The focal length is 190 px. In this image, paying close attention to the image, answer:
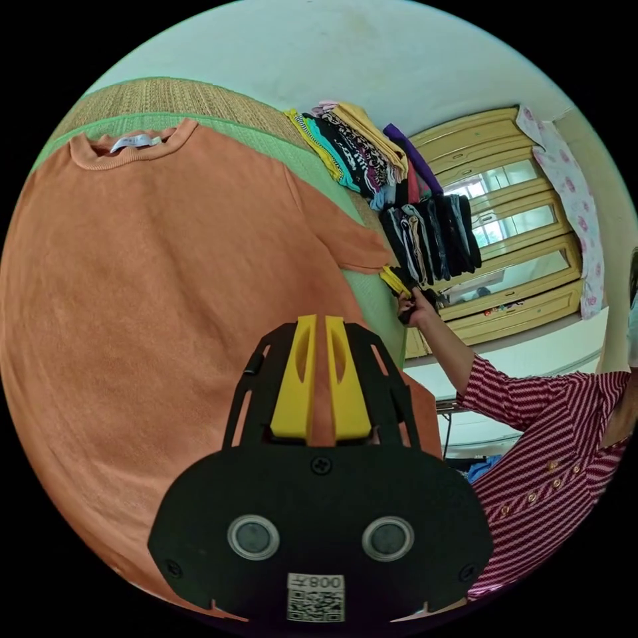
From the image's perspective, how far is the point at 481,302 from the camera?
101.8 centimetres

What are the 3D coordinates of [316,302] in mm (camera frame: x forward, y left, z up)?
(237, 6, 29)

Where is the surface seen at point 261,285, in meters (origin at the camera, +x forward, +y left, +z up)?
(0.182, 0.060, 0.041)

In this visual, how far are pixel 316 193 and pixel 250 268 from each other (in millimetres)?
257

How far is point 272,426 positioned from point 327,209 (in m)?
0.39

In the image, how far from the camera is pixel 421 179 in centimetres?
67.9

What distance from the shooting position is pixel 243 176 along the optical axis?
188 millimetres

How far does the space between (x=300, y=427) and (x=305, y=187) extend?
0.37 m

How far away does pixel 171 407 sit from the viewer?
0.10m

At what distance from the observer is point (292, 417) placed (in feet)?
0.22

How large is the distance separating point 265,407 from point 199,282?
0.404 feet

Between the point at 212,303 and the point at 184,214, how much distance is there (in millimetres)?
95

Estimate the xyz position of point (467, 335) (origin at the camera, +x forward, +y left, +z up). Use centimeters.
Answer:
(118.6, -114.1, -7.6)

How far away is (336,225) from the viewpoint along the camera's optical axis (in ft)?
1.14

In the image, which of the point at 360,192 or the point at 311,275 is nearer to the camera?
the point at 311,275

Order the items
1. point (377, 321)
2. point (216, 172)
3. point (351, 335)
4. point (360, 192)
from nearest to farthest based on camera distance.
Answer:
point (351, 335) < point (216, 172) < point (377, 321) < point (360, 192)

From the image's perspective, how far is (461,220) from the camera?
0.57 m

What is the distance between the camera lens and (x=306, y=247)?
0.25m

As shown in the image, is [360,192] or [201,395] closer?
[201,395]

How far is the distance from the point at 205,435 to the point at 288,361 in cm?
9.5

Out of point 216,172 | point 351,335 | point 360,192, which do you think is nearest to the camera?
point 351,335

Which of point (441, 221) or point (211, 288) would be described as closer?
point (211, 288)

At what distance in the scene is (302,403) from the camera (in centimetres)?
7.2
